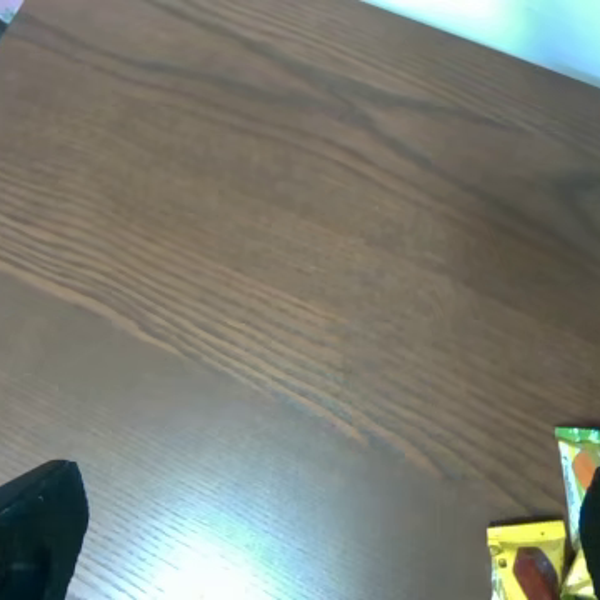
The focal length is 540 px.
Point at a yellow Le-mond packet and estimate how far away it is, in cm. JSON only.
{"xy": [527, 547], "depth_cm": 37.8}
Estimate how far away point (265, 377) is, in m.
0.426
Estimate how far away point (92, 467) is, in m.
0.418
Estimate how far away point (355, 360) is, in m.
0.425
